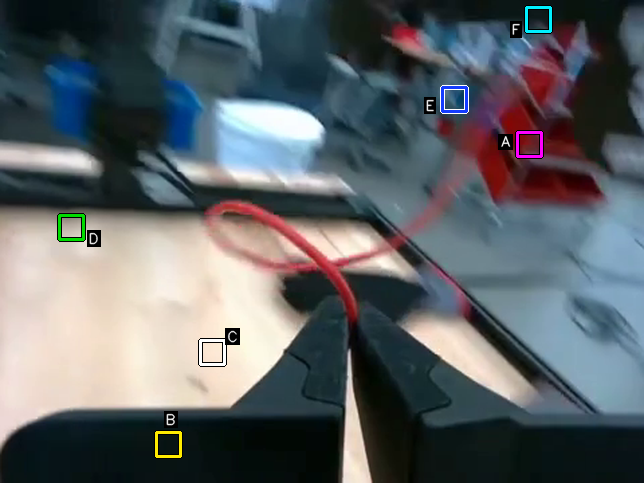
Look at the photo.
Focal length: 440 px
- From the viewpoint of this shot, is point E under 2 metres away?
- No.
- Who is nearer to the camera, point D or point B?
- Point B.
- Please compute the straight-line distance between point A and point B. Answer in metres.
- 3.086 metres.
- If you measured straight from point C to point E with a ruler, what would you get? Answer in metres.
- 3.396 metres.
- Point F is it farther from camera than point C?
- No.
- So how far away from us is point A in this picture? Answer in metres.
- 2.755 metres.
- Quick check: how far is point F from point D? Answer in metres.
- 0.460 metres.
